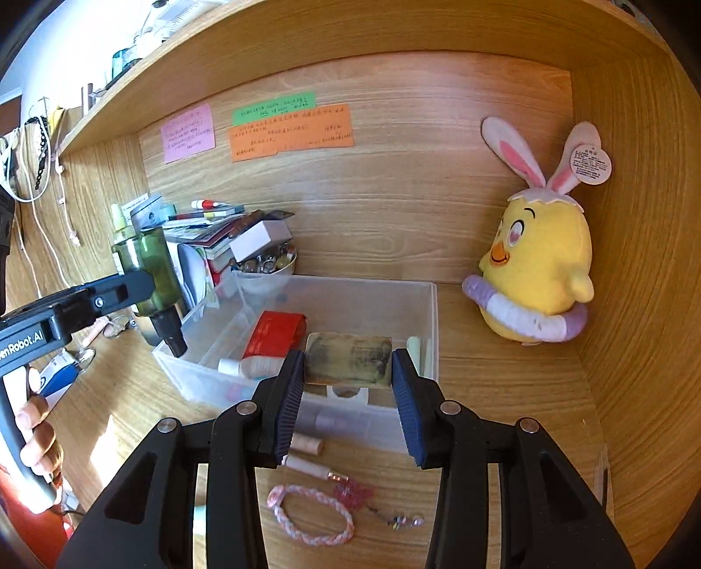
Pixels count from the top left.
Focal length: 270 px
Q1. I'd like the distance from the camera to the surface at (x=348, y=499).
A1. 6.5 inches

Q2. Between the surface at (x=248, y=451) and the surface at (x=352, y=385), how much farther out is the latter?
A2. 2.1 inches

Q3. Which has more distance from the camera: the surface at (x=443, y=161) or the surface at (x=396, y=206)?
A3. the surface at (x=396, y=206)

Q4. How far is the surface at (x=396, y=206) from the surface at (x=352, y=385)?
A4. 12.2 inches

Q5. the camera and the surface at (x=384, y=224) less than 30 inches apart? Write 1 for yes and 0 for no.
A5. 1

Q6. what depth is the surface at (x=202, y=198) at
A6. 17.5 inches

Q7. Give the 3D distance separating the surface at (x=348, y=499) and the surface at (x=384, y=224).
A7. 13.7 inches

